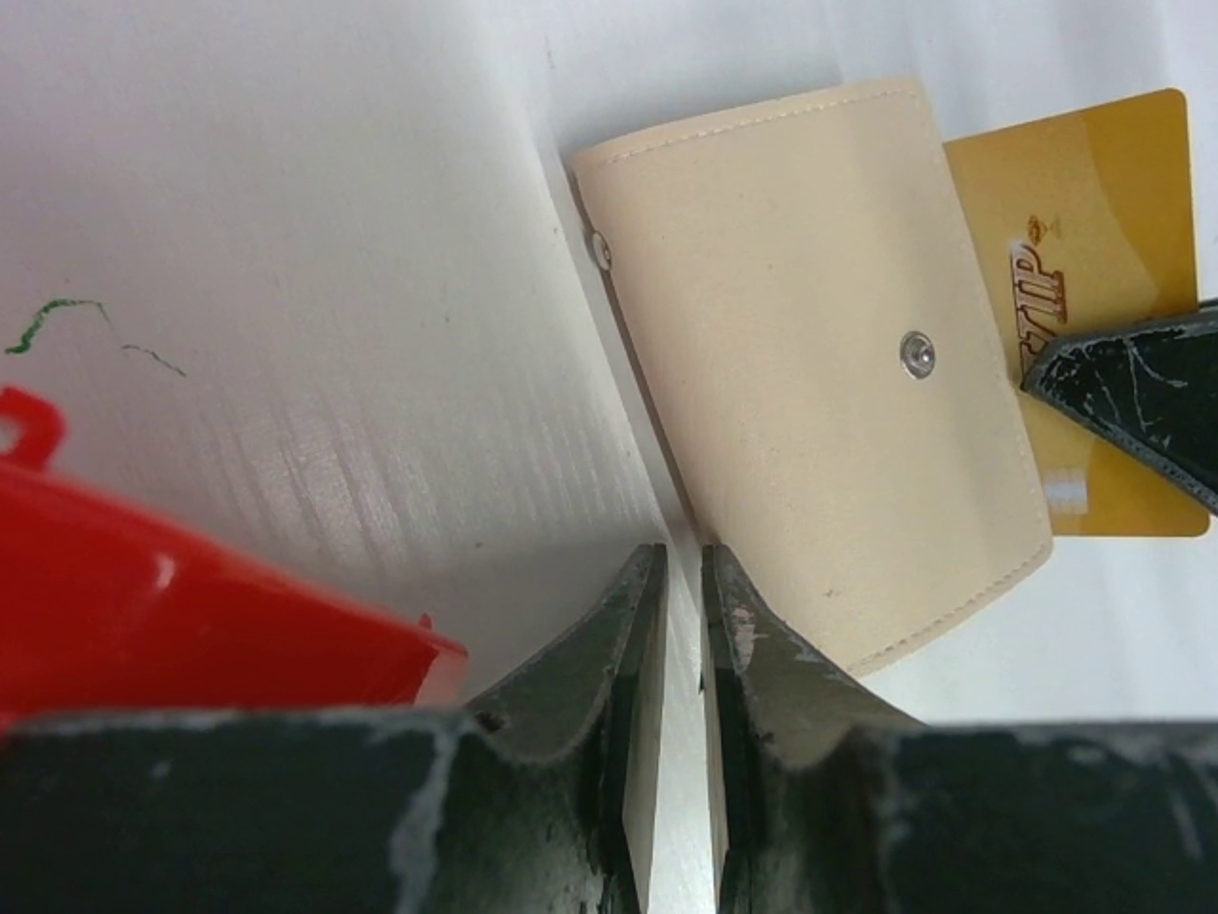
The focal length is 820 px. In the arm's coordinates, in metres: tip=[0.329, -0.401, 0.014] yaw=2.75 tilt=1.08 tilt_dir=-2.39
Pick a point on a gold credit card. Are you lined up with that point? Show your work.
Gold credit card: at (1072, 179)
Spot straight below the gripper: (656, 560)
Offset right in the image ≈ 0.057 m
Offset up in the image ≈ 0.070 m
Image right, in the arm's axes = (cos(yaw), sin(yaw)) = (cos(2.75), sin(2.75)) = (-0.924, 0.382)
Image up, in the arm's axes = (-sin(yaw), cos(yaw)) = (-0.382, -0.924)
Move = offset right × image right + offset up × image up = 0.057 × (-0.924, 0.382) + 0.070 × (-0.382, -0.924) = (-0.079, -0.043) m
New position = tip + move = (0.329, -0.401) + (-0.079, -0.043) = (0.250, -0.444) m
Length of the move = √((-0.079)² + (-0.043)²) = 0.090 m
Lined up (within 0.02 m)? 0.090 ≥ 0.02, so no
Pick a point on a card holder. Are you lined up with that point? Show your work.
Card holder: at (775, 214)
Spot straight below the gripper: (656, 560)
Offset right in the image ≈ 0.008 m
Offset up in the image ≈ 0.060 m
Image right, in the arm's axes = (cos(yaw), sin(yaw)) = (cos(2.75), sin(2.75)) = (-0.924, 0.382)
Image up, in the arm's axes = (-sin(yaw), cos(yaw)) = (-0.382, -0.924)
Move = offset right × image right + offset up × image up = 0.008 × (-0.924, 0.382) + 0.060 × (-0.382, -0.924) = (-0.030, -0.052) m
New position = tip + move = (0.329, -0.401) + (-0.030, -0.052) = (0.299, -0.453) m
Length of the move = √((-0.030)² + (-0.052)²) = 0.060 m
Lined up (within 0.02 m)? 0.060 ≥ 0.02, so no
